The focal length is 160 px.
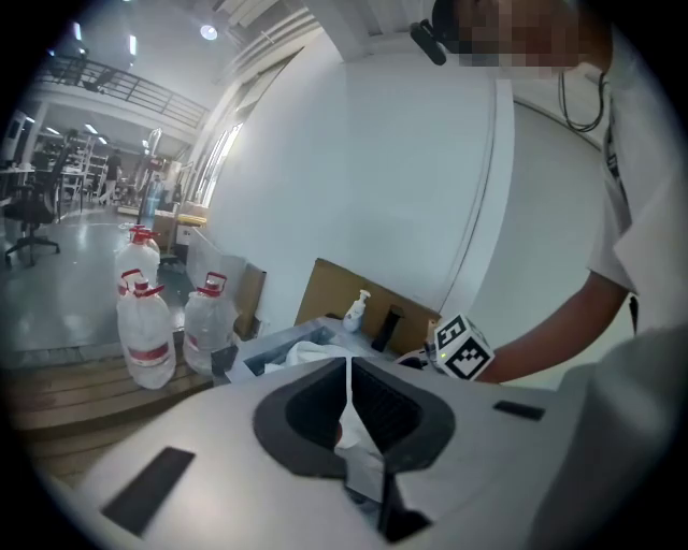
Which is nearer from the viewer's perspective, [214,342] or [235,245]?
[214,342]

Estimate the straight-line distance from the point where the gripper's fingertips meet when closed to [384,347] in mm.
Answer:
530

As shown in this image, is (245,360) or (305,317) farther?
(305,317)

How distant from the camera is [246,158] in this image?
1.230 m

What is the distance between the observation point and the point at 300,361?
411mm

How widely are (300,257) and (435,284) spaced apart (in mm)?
688

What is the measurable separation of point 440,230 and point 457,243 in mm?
86

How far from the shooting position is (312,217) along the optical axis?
2.809 feet

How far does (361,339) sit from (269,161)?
4.595ft

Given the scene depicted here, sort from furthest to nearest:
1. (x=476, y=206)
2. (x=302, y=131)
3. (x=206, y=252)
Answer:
(x=206, y=252) > (x=302, y=131) > (x=476, y=206)

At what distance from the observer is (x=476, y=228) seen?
521 mm

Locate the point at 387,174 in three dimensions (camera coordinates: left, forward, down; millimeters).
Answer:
(-196, 680, -470)

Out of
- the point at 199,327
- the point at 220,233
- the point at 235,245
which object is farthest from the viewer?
the point at 220,233

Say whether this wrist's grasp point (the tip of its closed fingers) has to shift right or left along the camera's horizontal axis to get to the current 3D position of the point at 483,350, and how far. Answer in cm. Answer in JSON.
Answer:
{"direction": "right", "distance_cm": 17.8}

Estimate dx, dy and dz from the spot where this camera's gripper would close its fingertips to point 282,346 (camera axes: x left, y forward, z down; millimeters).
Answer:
(184, 304, 147)

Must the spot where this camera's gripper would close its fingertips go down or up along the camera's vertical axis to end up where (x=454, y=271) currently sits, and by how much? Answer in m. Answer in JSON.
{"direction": "up", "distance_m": 0.067}

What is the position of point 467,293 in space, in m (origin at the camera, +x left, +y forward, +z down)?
(-0.462, 0.535, 0.073)

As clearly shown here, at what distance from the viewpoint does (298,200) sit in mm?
904

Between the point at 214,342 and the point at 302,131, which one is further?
the point at 302,131

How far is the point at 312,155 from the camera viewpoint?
87.2 centimetres

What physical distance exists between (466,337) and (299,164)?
1175 mm

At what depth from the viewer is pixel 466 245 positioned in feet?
1.787

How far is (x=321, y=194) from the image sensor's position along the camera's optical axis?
832 mm

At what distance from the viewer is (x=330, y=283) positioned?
0.778 m

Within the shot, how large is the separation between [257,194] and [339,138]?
0.736m

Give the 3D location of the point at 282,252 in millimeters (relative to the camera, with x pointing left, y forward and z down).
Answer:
(387, 951, -133)

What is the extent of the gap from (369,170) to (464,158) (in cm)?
44.9
